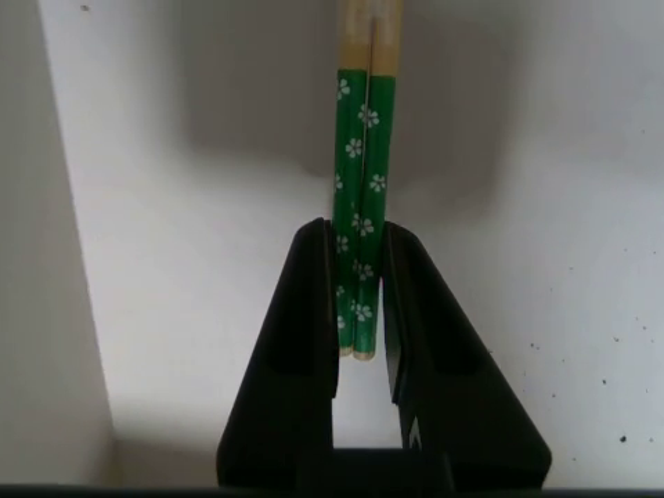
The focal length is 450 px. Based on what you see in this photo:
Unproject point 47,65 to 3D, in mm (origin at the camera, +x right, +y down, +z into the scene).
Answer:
(-85, -55, 134)

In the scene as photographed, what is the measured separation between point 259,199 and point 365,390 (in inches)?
3.37

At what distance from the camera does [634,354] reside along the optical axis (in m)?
0.16

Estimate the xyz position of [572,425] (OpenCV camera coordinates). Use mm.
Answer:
(96, 70, 183)

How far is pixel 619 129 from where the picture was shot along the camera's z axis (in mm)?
127

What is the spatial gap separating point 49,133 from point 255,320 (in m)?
0.09

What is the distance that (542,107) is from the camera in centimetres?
12.6

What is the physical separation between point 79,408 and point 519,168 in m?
0.19

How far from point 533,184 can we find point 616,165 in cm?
2.2

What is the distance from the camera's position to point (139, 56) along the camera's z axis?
131mm

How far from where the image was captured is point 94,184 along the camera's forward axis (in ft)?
0.50

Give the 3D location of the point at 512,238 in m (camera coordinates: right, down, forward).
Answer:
(0.058, -0.003, 0.147)

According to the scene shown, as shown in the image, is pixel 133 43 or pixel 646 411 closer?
pixel 133 43

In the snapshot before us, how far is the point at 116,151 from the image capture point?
0.480 feet

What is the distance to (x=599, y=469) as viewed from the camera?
0.639 ft

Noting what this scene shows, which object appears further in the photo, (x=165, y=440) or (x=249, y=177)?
(x=165, y=440)

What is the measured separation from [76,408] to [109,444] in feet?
0.12

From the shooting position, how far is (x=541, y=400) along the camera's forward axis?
0.585ft

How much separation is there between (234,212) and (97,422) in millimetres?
118

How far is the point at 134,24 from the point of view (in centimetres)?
12.6
